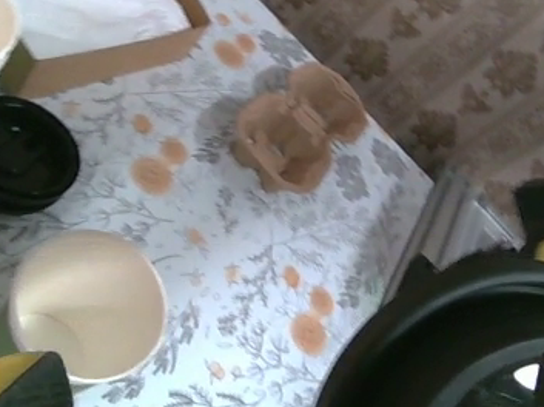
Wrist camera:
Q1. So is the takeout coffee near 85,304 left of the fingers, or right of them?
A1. left

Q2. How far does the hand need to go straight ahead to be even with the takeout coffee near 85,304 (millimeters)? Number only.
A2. 248

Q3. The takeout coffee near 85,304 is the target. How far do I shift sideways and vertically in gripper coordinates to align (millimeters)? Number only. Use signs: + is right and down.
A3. (-140, 191)

